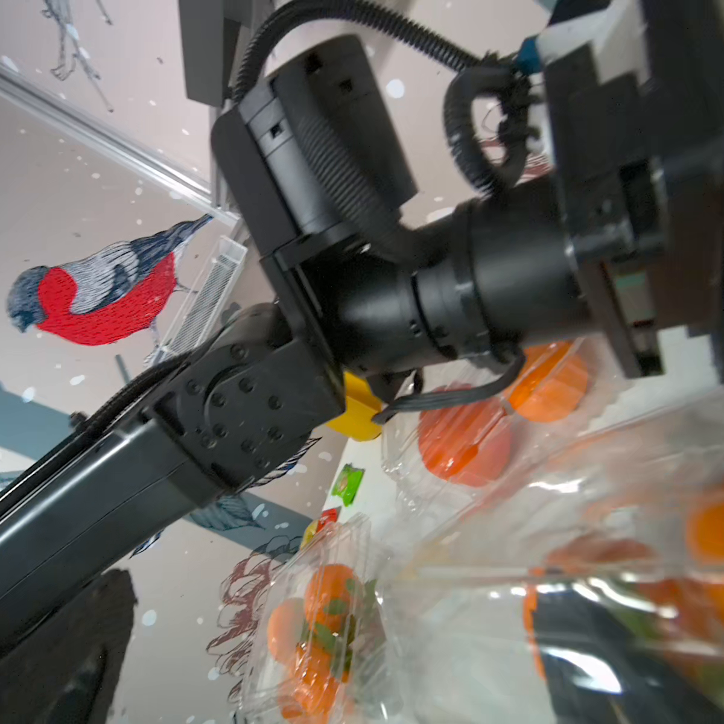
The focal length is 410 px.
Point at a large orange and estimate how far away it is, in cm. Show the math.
Position in the image: (285, 622)
Opposite edges: (284, 664), (287, 599)
Span in pixels = √((287 − 284)² + (664 − 599)²) = 65 px
Actual span ≈ 5.9 cm
Depth = focal length × actual span ÷ span in pixels = 410 × 5.9 ÷ 65 = 37.2 cm
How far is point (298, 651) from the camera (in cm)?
32.8
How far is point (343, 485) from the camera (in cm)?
62.7
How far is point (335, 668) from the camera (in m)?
0.305
